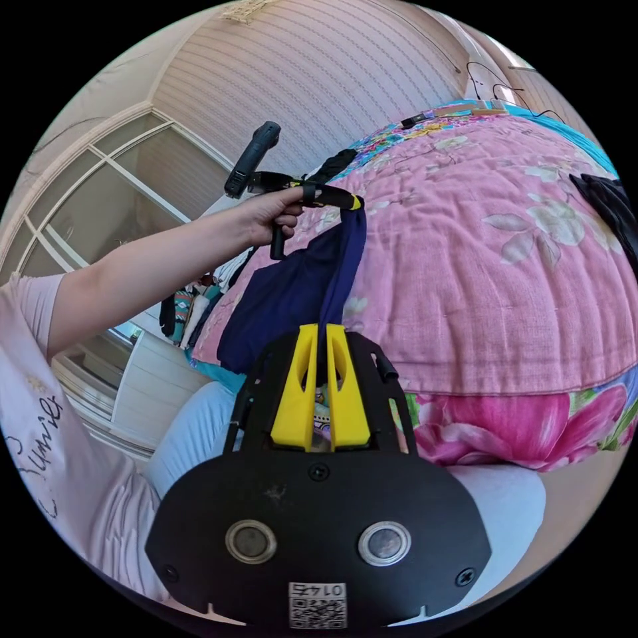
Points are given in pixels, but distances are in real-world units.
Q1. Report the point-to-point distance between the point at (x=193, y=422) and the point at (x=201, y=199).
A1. About 207.6 cm.

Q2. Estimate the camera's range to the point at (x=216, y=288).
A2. About 100.9 cm.

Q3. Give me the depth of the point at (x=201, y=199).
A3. About 142.0 cm.

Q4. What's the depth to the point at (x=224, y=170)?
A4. About 158.8 cm.

